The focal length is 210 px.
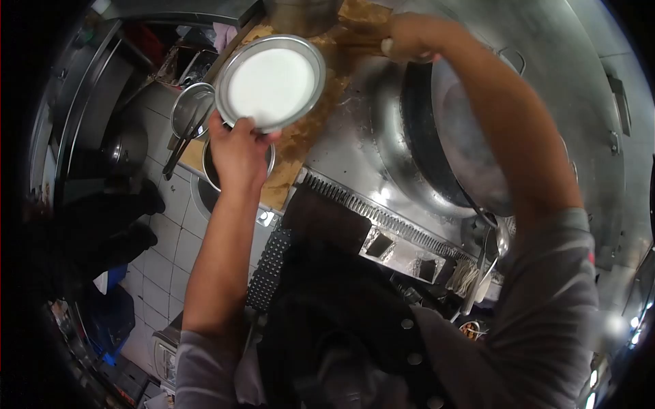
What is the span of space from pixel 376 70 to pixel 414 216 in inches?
16.22

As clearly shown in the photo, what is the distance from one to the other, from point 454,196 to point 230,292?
0.495 meters

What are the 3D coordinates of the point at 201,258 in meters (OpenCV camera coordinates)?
(-0.186, 0.073, 0.217)

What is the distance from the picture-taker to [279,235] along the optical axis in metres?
1.187

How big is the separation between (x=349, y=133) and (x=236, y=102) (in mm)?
291

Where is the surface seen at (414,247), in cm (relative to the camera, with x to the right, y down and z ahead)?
(18.1, 12.4, 53.3)

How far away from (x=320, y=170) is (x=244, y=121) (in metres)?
0.278

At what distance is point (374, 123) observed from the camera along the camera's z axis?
0.507 m

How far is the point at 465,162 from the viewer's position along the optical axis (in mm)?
382

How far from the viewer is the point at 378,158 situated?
1.715 ft

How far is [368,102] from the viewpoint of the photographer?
0.493 m

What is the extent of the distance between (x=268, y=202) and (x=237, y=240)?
20.0 cm

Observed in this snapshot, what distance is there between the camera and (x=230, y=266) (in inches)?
8.89

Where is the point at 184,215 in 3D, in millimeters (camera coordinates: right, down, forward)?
(-1006, 89, 1022)

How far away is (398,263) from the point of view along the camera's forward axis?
498 millimetres

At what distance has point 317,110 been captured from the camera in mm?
423

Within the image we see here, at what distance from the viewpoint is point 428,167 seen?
1.459ft
